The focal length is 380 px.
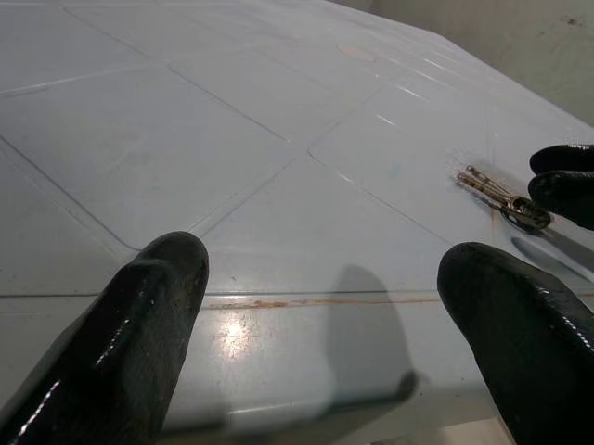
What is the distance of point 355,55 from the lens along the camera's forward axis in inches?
16.25

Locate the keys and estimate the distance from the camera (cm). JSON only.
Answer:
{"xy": [496, 190], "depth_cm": 23.0}

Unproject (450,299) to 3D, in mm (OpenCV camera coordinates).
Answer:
(39, 20, 99)

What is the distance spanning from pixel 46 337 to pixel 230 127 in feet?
0.448

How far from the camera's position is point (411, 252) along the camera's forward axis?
0.159 metres

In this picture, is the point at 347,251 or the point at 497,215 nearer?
the point at 347,251

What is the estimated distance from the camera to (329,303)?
0.123 metres

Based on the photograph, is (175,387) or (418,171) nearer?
(175,387)

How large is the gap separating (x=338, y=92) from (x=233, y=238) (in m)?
0.202

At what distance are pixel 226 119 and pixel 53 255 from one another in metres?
0.121

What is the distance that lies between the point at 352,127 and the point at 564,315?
198 millimetres

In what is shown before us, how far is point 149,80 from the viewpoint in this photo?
0.212 meters

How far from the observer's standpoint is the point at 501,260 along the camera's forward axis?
8.1 cm

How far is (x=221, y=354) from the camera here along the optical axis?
0.319 feet

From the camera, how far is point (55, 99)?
16.6 cm

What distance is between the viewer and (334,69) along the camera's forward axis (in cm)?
34.2

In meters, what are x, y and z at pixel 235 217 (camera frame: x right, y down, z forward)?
(-0.025, -0.002, 0.141)

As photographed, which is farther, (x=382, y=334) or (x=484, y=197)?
(x=484, y=197)
